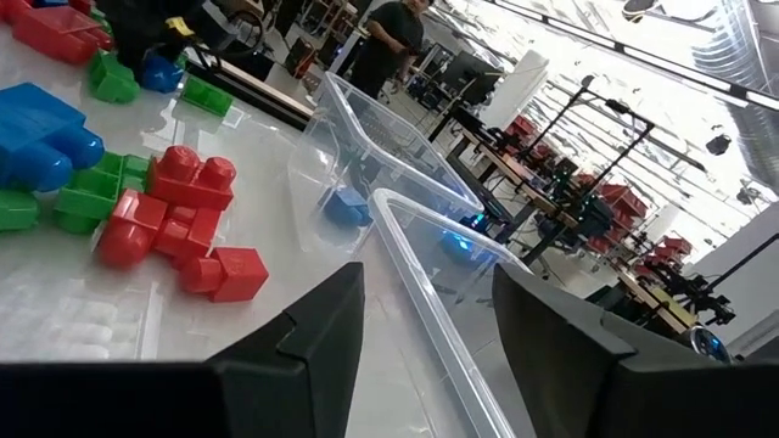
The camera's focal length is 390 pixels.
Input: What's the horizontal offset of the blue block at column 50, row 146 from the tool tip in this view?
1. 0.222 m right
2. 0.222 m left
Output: 2. 0.222 m left
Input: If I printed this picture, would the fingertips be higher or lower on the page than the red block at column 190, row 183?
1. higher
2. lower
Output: 2. lower
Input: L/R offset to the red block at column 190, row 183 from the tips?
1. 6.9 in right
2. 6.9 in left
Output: 2. 6.9 in left
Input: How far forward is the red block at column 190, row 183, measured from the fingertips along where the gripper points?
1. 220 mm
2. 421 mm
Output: 1. 220 mm
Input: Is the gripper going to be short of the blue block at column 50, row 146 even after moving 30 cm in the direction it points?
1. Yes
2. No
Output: 2. No
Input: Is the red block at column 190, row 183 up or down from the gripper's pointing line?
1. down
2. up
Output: 1. down
